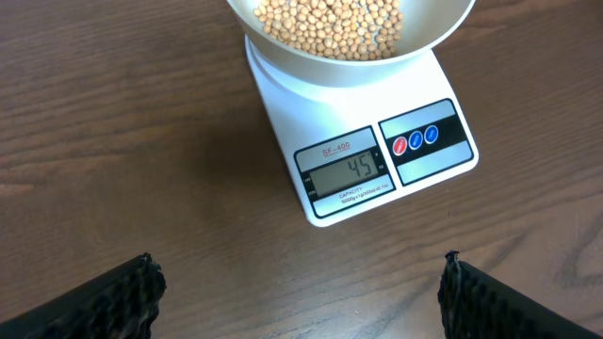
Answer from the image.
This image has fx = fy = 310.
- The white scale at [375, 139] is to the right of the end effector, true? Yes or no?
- yes
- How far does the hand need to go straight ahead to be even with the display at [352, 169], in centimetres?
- 14.5 centimetres ahead.
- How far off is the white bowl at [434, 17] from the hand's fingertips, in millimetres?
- Something like 207 millimetres.
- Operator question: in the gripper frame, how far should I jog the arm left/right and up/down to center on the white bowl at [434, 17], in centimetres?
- Shift 9.3 centimetres right and 7.5 centimetres up.
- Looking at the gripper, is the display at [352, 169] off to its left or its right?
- Right, judging by the image.
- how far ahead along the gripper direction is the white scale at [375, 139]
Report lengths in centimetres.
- Estimated 15.9 centimetres.
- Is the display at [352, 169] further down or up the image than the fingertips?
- In the image, the display at [352, 169] appears further up.
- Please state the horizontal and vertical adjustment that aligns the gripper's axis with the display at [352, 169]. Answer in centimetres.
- Move the gripper 3.9 centimetres right and 3.3 centimetres down.
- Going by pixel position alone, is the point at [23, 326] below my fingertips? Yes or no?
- Yes.
